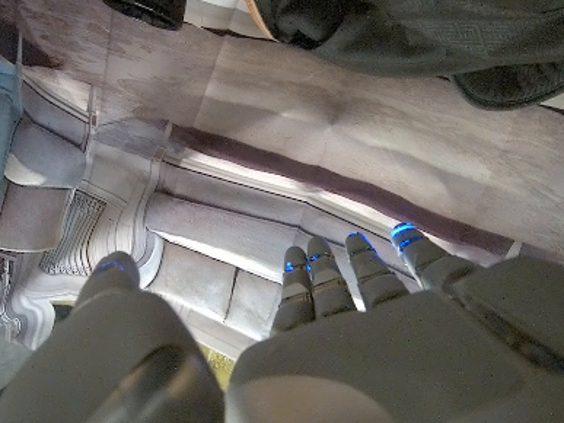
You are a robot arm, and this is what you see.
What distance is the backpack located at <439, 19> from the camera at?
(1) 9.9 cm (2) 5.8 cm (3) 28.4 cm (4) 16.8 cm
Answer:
(3) 28.4 cm
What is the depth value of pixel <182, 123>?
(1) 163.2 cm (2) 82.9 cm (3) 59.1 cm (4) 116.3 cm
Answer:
(3) 59.1 cm
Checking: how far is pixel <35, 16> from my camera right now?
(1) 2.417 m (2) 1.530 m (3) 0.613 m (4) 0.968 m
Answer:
(3) 0.613 m
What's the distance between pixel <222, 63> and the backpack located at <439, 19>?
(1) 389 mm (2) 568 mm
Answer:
(1) 389 mm
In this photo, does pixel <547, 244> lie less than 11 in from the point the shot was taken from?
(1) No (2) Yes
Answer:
(1) No
